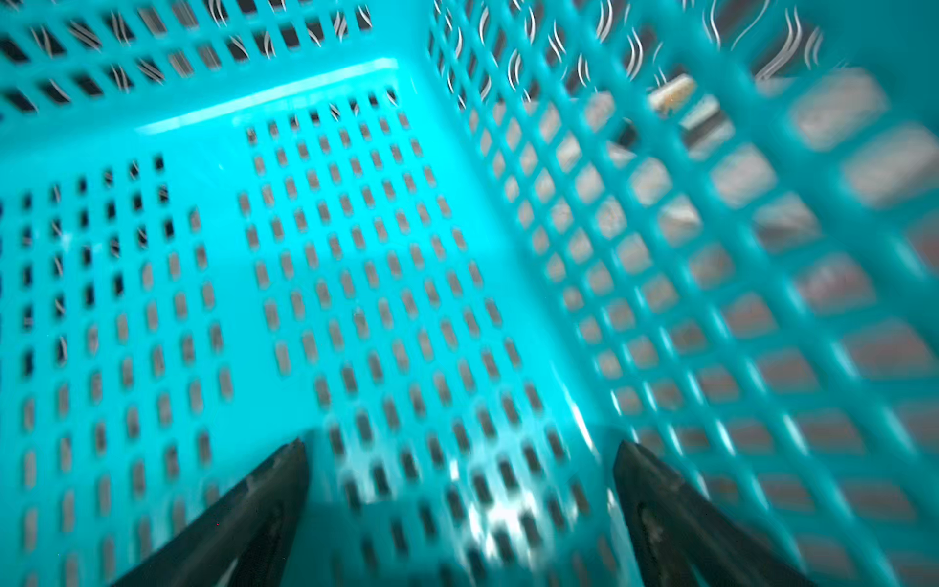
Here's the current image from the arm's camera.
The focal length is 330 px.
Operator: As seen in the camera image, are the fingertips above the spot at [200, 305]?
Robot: no
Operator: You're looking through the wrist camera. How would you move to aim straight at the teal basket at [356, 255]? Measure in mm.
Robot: 44mm to the left, 35mm up
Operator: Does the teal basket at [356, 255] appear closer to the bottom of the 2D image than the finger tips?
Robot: no
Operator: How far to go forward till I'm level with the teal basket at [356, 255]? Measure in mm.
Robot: 62mm
